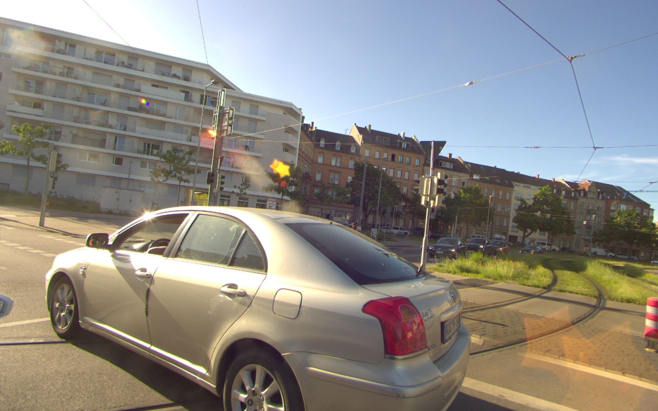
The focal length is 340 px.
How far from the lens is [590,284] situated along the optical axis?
1394 centimetres

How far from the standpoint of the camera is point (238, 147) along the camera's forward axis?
170ft

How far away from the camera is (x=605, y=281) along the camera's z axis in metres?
15.8

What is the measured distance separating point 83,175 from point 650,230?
347 ft

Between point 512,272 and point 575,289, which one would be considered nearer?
point 575,289

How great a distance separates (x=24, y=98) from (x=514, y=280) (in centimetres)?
5796

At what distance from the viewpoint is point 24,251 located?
8.27 metres

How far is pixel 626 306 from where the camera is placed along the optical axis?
954 centimetres

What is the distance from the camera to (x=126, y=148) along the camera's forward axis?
4734 centimetres

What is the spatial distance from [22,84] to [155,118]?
640 inches

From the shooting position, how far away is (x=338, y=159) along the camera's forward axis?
72.4 meters

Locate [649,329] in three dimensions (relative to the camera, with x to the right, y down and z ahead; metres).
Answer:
(6.57, 2.27, 6.96)

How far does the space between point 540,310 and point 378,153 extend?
69949mm

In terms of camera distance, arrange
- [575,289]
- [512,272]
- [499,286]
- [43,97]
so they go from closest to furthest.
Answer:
[499,286] < [575,289] < [512,272] < [43,97]

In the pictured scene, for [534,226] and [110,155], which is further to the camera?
[534,226]

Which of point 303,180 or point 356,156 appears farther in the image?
point 356,156

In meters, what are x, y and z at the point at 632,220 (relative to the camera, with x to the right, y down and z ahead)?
(67.07, 1.16, 75.08)

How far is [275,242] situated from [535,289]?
34.5 ft

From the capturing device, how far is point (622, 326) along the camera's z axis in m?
6.78

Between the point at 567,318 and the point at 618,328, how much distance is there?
809mm

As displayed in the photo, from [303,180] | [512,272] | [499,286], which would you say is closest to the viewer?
[499,286]

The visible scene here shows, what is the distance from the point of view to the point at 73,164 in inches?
1784

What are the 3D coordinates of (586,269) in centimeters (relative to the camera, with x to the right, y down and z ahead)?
(1666, 345, 2199)
